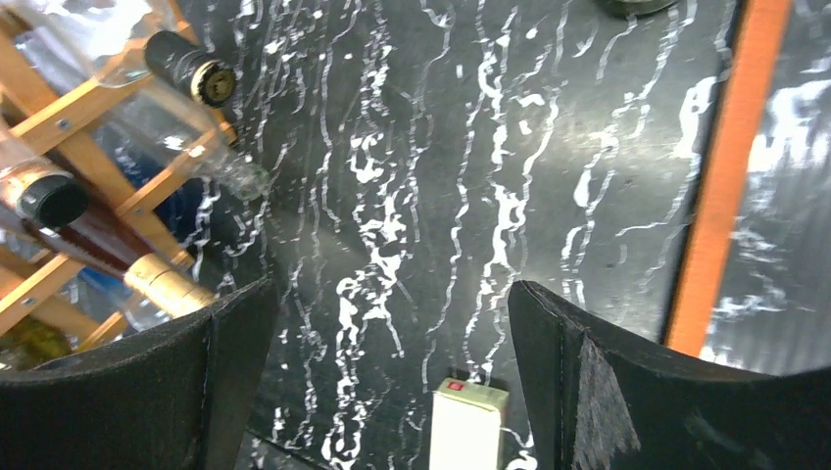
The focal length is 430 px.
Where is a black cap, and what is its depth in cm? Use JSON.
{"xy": [53, 201], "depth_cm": 21.8}
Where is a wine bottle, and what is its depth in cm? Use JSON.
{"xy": [160, 121], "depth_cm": 34.7}
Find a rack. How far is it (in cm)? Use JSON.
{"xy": [56, 117], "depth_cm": 28.0}
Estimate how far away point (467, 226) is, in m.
0.354
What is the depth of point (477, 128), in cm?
33.9
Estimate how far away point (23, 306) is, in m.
0.331
